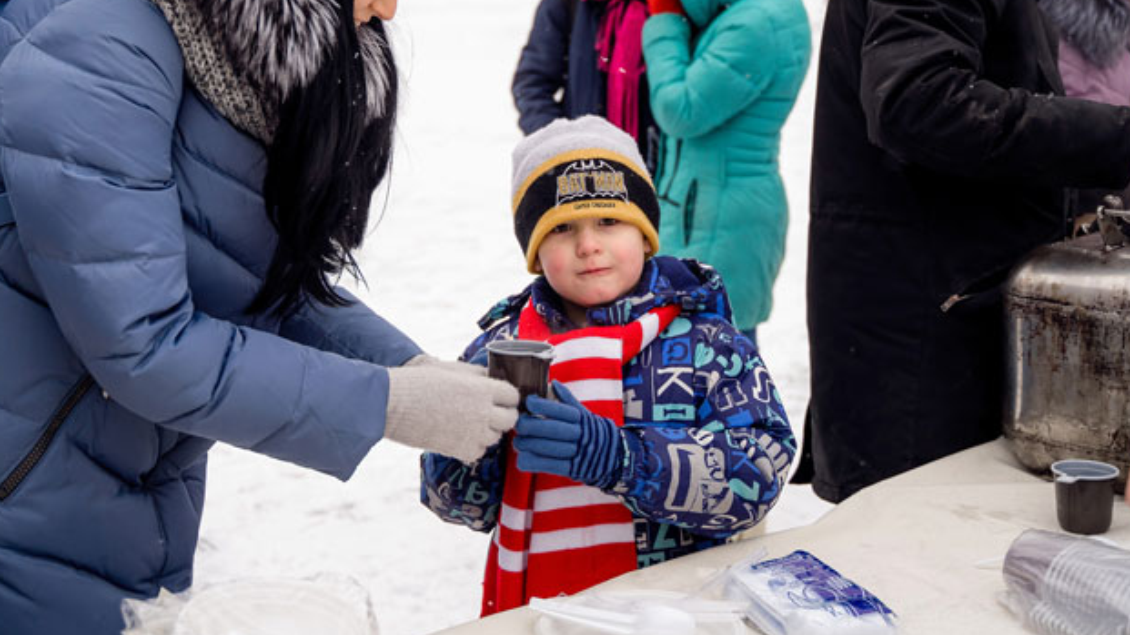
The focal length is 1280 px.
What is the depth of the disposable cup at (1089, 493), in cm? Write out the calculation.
Edges: (1084, 459), (1084, 535)
Real span ≈ 10.3 cm
Span in the image = 535 - 459 = 76 px
Depth = focal length × real span / span in the image = 1280 × 10.3 / 76 = 173.5 cm
